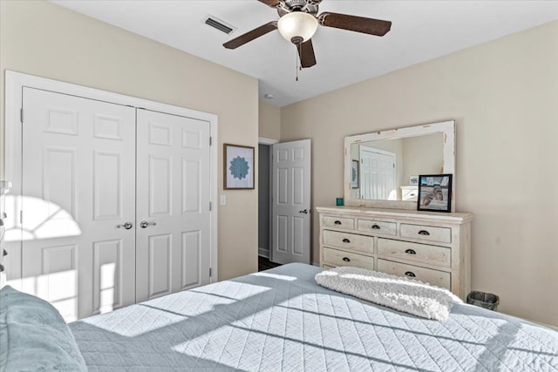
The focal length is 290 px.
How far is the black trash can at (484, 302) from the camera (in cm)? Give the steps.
Endpoints: (467, 295), (499, 303)
True size ≈ 30.2 cm
Size in pixels = √((499 − 467)² + (303 − 295)²) = 33 px
Depth = focal length × true size / size in pixels = 290 × 30.2 / 33 = 265.4 cm
